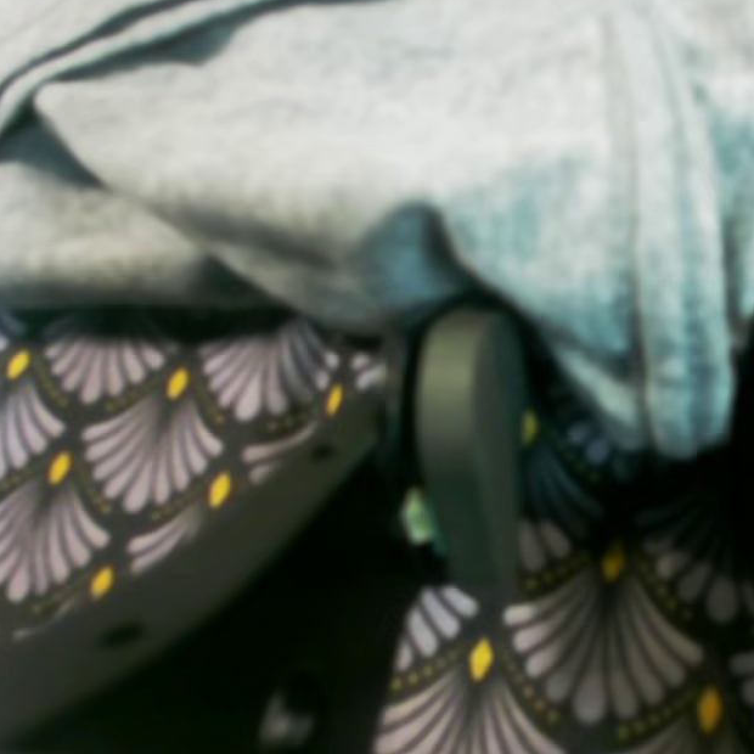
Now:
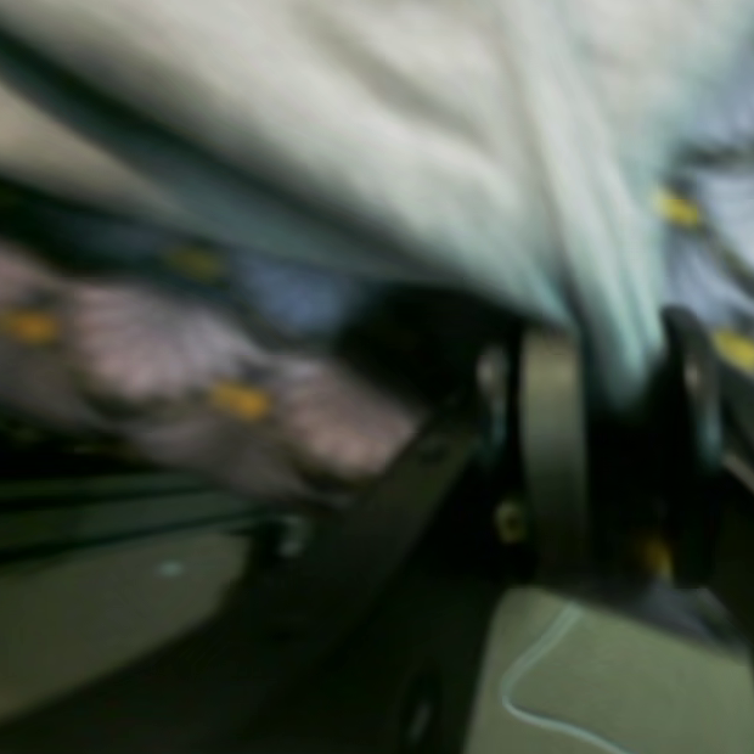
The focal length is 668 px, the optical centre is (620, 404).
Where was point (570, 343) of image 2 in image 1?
moved
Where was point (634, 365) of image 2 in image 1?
moved
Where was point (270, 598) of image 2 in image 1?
on the gripper
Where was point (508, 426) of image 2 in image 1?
on the gripper
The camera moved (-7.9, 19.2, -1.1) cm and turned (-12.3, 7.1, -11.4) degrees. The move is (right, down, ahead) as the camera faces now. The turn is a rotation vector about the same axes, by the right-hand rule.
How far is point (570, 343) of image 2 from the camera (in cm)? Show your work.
Same point in image 1: it moved, so can't triangulate
Depth by eye ~ 9.7 cm
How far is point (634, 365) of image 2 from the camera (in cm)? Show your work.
Same point in image 1: it moved, so can't triangulate
Depth by eye ~ 10.2 cm
